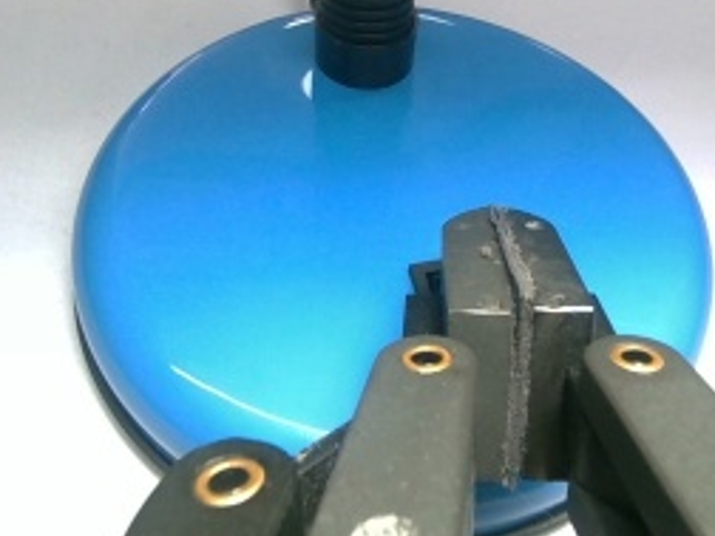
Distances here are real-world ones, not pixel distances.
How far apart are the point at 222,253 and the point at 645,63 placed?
160 millimetres

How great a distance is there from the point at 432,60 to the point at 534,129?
0.033m

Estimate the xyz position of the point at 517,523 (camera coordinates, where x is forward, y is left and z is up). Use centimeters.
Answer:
(10.1, -2.7, -4.3)

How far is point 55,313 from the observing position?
140 mm

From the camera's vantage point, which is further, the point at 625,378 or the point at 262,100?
the point at 262,100

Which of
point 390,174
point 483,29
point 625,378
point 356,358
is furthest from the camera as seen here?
point 483,29

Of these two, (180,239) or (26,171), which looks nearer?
(180,239)

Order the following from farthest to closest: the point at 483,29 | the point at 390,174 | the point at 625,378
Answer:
1. the point at 483,29
2. the point at 390,174
3. the point at 625,378

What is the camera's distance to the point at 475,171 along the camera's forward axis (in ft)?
0.433

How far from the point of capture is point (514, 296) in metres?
0.079

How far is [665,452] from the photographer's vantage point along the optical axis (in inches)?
2.12

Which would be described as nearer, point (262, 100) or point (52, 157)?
point (262, 100)

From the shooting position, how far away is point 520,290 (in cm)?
7.8

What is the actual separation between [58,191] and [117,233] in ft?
0.156

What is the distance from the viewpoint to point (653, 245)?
4.81 inches

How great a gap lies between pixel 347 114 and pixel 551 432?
0.295 ft

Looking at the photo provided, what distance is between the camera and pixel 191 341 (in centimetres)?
11.1

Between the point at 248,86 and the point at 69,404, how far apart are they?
7.8 centimetres

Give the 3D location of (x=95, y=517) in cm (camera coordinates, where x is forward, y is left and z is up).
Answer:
(11.5, 4.6, -4.4)

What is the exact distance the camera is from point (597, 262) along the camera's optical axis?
0.391 ft

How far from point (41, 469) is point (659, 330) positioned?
11.8cm

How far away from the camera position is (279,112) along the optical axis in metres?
0.142

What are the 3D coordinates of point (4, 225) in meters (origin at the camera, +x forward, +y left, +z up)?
(0.153, 0.082, 0.010)
